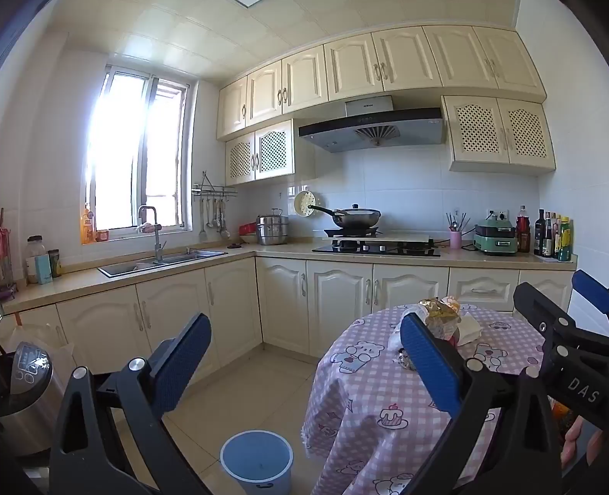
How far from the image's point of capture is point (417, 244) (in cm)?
134.6

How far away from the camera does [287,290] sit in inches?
59.42

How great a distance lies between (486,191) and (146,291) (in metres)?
2.11

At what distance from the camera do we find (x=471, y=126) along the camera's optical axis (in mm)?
1019

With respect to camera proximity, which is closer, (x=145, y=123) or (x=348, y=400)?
(x=348, y=400)

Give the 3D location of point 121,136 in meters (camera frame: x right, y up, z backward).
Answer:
(-1.389, 0.845, -1.256)

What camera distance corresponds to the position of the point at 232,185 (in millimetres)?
2031

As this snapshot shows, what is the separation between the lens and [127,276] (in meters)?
0.88

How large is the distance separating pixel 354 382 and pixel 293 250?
3.855 ft

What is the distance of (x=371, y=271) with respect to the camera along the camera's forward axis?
121.4 centimetres

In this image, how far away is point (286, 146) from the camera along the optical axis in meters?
1.68

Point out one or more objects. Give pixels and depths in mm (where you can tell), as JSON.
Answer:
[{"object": "steel appliance", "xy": [25, 397]}, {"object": "blue bin", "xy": [256, 461]}, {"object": "sink", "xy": [163, 263]}, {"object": "wok", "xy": [356, 218], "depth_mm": 1454}]

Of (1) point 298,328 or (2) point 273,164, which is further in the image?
(2) point 273,164

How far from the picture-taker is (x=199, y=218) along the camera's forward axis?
6.017ft

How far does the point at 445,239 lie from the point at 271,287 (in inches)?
49.39

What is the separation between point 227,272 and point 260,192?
108.2 centimetres

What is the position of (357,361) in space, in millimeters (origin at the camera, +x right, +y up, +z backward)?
(109, -234, -442)

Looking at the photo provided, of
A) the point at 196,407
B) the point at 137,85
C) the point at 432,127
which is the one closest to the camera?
the point at 196,407
